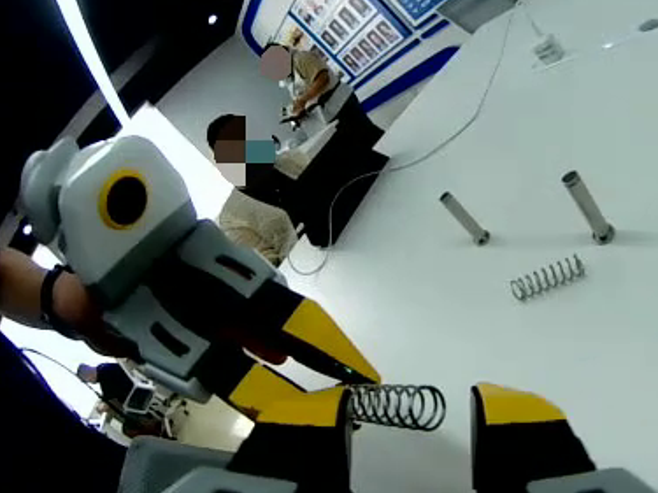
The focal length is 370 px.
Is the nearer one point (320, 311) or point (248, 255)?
point (320, 311)

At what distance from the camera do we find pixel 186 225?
0.19 m

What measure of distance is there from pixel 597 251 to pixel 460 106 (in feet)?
1.60

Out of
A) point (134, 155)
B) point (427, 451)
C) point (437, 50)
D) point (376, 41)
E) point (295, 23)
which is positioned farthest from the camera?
point (295, 23)

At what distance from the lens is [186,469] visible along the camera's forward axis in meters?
0.23

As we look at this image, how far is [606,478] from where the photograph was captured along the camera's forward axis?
0.133 ft

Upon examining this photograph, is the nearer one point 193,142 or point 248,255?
point 248,255

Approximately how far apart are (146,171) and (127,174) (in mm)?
11

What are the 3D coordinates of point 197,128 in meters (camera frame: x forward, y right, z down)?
(4.279, -1.709, -1.405)

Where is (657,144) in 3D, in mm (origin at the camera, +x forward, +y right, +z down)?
(191, 246, -75)

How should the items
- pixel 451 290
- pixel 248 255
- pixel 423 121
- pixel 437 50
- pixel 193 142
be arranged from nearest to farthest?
pixel 248 255 → pixel 451 290 → pixel 423 121 → pixel 437 50 → pixel 193 142

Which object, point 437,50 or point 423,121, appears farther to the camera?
point 437,50

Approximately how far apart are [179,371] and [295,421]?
76 millimetres

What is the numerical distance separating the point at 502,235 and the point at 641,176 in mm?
131

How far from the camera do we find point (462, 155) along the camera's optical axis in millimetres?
463

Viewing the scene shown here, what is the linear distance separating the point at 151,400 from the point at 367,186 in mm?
3841

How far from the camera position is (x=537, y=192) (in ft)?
0.95

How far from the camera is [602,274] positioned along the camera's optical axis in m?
0.18

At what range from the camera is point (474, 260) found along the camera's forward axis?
0.30 meters

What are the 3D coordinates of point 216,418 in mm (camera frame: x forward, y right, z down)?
(2764, -998, 1421)

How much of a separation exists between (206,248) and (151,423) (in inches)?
159.90

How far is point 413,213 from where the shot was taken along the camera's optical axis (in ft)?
1.54

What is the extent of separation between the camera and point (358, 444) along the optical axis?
0.27 metres
